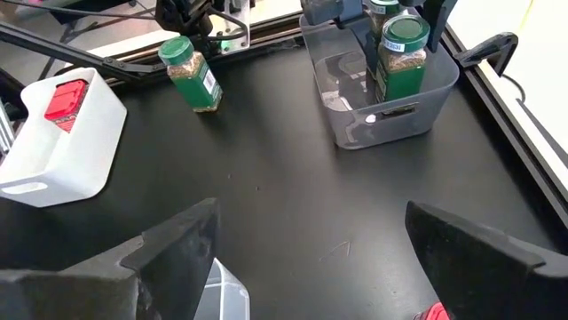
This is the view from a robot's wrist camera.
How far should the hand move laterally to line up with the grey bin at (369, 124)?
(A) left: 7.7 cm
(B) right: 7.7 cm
B
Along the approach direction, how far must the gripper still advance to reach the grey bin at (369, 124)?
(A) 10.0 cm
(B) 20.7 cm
B
